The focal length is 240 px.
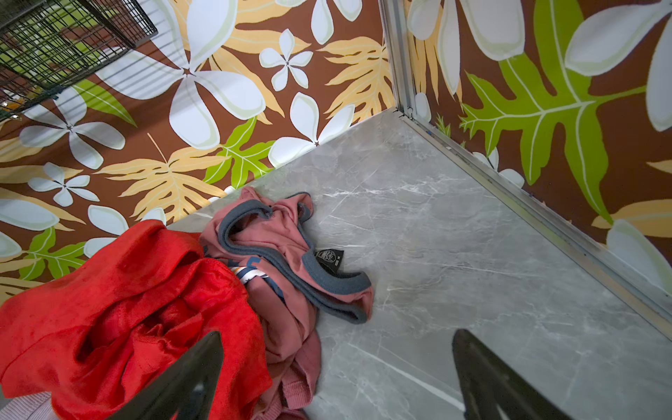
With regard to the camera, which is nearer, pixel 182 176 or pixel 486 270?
pixel 486 270

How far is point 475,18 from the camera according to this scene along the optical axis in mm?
286

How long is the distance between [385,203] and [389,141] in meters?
0.15

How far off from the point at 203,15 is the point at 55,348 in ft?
1.45

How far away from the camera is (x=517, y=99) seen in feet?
0.92

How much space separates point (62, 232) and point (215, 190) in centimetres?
33.9

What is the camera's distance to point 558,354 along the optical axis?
0.19 m

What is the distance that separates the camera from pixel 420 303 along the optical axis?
24.9cm

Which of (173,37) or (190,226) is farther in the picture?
(190,226)

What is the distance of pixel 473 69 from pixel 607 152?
183 mm

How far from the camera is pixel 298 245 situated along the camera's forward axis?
0.32 metres

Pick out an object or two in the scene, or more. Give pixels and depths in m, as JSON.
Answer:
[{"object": "dusty rose garment", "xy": [277, 237], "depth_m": 0.318}]

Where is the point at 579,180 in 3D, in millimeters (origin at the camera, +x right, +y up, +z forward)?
(261, 28, 252)

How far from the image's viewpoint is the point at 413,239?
0.30m

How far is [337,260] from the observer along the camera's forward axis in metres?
0.31

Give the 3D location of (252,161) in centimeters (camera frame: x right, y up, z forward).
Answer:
(-19.4, 10.3, 55.1)

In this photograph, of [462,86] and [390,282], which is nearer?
[390,282]

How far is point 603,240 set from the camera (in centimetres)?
25.8
